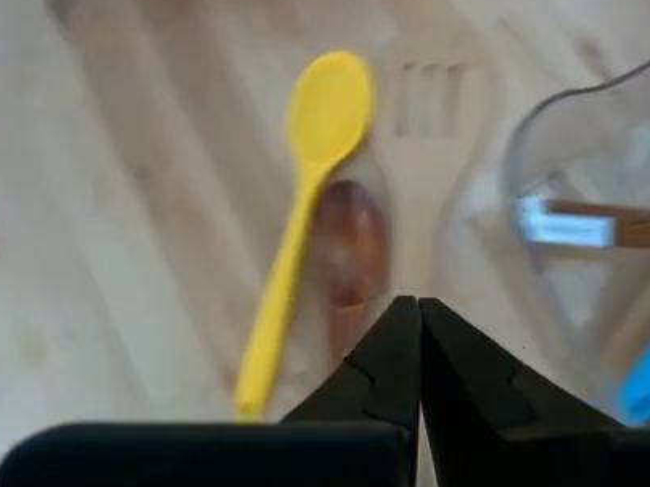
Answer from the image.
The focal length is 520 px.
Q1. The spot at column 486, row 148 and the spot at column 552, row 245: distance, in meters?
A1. around 0.06 meters

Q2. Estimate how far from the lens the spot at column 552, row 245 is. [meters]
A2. around 0.26 meters

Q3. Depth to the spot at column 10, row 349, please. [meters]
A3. around 0.31 meters

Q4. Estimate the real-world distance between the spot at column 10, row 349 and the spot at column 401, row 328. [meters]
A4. around 0.30 meters

